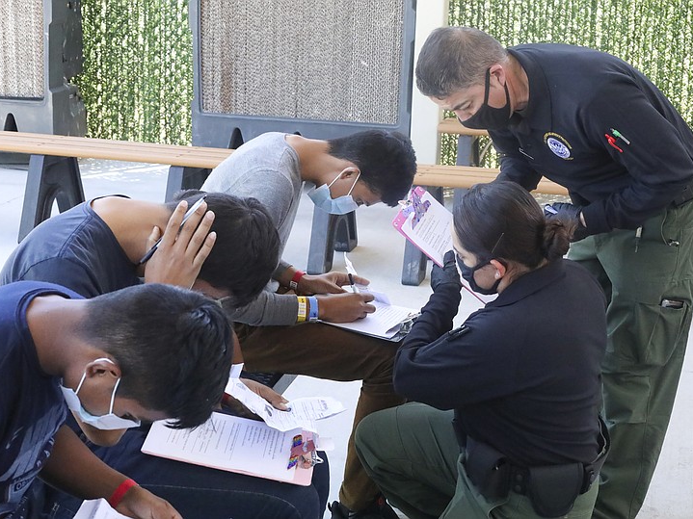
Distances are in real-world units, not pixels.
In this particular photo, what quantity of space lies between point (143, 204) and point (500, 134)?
120 centimetres

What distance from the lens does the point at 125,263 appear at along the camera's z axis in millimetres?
2130

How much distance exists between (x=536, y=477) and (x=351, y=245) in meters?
3.42

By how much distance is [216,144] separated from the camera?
630 centimetres

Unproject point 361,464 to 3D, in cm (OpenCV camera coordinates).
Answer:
(4, 59, 258)

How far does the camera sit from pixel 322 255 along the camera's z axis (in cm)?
482

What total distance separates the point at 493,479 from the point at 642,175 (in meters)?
0.91

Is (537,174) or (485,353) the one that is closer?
(485,353)

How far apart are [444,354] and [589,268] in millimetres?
893

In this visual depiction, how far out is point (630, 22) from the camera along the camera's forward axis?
6.11 metres

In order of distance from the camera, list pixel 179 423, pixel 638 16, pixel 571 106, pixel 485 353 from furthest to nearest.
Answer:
pixel 638 16, pixel 571 106, pixel 485 353, pixel 179 423

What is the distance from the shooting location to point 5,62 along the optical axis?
264 inches

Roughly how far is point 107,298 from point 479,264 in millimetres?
895

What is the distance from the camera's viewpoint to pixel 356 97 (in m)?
6.15

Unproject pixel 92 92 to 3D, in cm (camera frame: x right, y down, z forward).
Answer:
(-206, -135, 726)

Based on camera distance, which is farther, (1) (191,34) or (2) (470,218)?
(1) (191,34)

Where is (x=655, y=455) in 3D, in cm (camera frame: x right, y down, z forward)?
(91, 58, 261)

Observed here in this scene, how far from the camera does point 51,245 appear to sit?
1.99 metres

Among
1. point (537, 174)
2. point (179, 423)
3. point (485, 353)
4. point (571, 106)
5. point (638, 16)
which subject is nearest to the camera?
point (179, 423)

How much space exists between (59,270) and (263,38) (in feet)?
14.8

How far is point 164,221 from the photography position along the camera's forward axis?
2129 millimetres

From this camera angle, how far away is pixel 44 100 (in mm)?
6743
